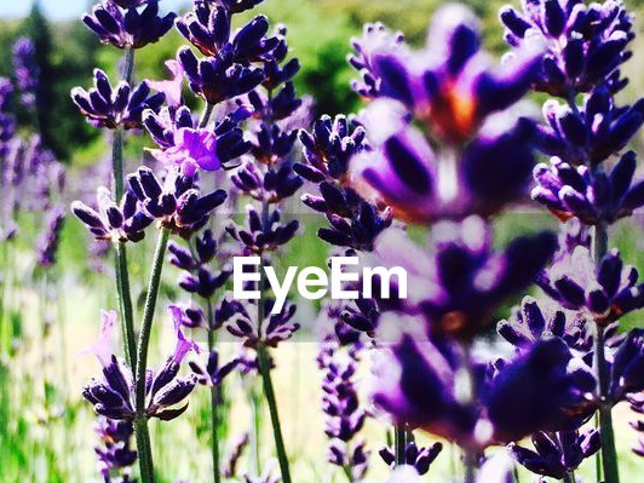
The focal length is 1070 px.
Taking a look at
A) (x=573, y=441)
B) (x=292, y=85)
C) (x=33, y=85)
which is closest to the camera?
(x=573, y=441)

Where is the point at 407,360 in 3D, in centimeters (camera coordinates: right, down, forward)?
(7, 9, 81)

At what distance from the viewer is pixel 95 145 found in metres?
30.7

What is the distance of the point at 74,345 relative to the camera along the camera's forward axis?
1129 centimetres

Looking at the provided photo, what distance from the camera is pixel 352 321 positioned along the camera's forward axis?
2.00 metres

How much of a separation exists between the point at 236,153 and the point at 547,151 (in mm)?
706

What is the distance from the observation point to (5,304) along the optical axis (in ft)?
23.1

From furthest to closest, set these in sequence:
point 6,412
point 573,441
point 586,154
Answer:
point 6,412 → point 573,441 → point 586,154

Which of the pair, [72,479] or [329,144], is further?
[72,479]

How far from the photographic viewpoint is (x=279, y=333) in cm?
279

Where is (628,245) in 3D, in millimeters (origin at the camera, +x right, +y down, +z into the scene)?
(3989, 44, 13673)

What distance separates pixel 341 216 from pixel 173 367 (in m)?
0.46

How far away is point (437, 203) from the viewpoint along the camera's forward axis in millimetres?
805

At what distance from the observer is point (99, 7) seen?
7.99ft

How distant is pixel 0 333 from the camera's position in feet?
18.8

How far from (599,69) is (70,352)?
9.93m

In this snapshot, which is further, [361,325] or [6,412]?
[6,412]

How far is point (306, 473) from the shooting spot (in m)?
7.19

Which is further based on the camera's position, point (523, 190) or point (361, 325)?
point (361, 325)

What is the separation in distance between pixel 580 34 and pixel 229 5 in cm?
95

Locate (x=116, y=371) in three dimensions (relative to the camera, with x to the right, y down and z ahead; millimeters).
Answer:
(-377, 241, 2033)

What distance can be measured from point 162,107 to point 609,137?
1.11 meters

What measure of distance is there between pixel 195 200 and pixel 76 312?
12224 mm
